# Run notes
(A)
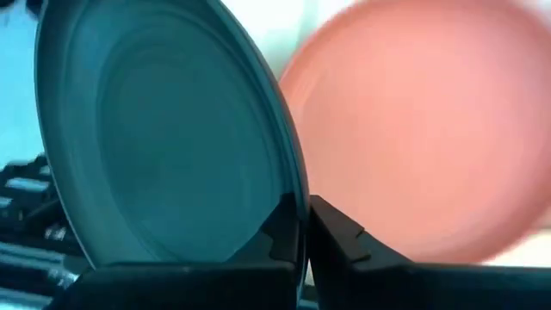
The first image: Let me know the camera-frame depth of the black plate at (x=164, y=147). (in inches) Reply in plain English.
The black plate at (x=164, y=147) sits 5.5 in from the camera.

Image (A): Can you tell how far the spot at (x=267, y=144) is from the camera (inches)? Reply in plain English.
Looking through the camera, the spot at (x=267, y=144) is about 4.3 in away.

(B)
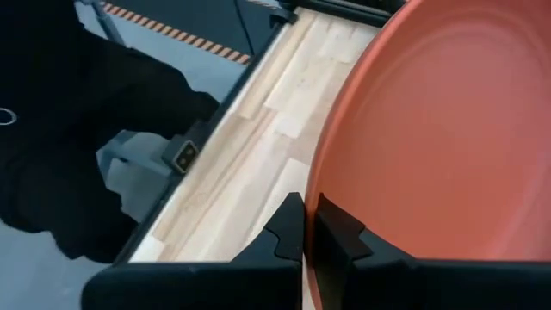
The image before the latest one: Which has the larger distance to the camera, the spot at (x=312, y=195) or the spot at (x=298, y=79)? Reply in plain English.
Looking at the spot at (x=312, y=195) and the spot at (x=298, y=79), the one further back is the spot at (x=298, y=79).

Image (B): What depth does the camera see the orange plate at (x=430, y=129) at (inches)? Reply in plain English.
The z-distance from the camera to the orange plate at (x=430, y=129) is 4.8 in.

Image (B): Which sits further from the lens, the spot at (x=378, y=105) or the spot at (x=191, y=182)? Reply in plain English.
Comparing the spot at (x=378, y=105) and the spot at (x=191, y=182), the more distant object is the spot at (x=191, y=182).

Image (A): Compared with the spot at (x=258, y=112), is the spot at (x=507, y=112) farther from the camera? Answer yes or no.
Yes

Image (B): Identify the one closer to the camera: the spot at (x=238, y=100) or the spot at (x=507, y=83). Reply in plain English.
Out of the spot at (x=238, y=100) and the spot at (x=507, y=83), closest to the camera is the spot at (x=507, y=83).

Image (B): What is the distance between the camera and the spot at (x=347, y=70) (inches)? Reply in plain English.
The depth of the spot at (x=347, y=70) is 20.8 in.

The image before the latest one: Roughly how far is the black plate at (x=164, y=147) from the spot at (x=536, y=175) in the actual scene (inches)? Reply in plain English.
The distance of the black plate at (x=164, y=147) from the spot at (x=536, y=175) is about 9.3 in.

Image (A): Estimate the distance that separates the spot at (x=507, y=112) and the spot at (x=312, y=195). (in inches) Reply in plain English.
Measured in 3D, the distance from the spot at (x=507, y=112) to the spot at (x=312, y=195) is 6.7 in.

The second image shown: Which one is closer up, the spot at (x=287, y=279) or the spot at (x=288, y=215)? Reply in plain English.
The spot at (x=287, y=279) and the spot at (x=288, y=215) differ in depth, and the closer of them is the spot at (x=287, y=279).

